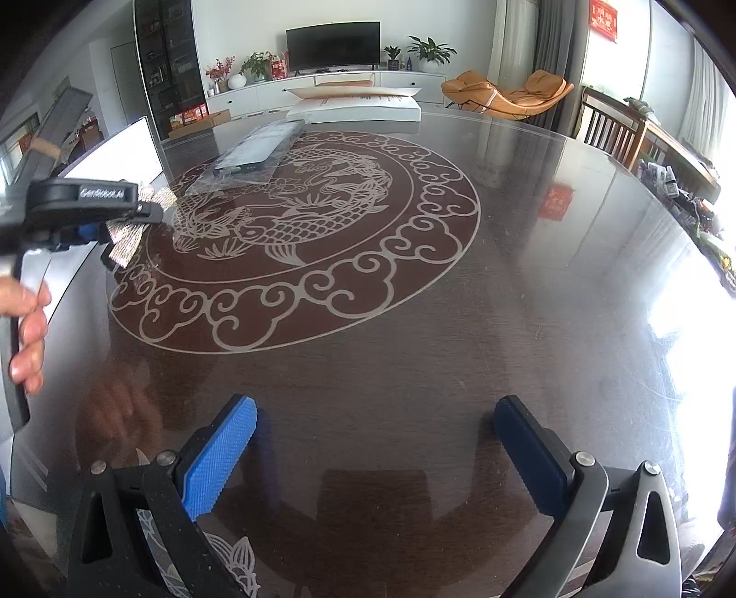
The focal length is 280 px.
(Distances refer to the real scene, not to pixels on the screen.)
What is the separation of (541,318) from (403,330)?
0.275 feet

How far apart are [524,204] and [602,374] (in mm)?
167

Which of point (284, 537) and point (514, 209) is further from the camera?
point (514, 209)

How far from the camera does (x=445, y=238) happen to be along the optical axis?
0.606ft

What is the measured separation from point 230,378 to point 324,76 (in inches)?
115.18

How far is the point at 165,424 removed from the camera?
0.361ft

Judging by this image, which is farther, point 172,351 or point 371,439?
point 172,351

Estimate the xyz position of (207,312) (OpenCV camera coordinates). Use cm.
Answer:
(-9.8, -0.3, 15.0)

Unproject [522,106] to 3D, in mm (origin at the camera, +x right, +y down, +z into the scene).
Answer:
(1042, -1455, 1342)

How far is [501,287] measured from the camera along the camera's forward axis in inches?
6.25

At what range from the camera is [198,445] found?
7.1 cm

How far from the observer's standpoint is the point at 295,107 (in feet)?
1.208

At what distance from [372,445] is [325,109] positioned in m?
0.447

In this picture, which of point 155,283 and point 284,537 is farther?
point 155,283

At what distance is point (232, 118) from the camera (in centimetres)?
217.2

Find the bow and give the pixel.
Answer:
(130, 230)

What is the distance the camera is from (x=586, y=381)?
12.0 centimetres

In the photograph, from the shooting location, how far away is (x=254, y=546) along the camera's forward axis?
81 millimetres
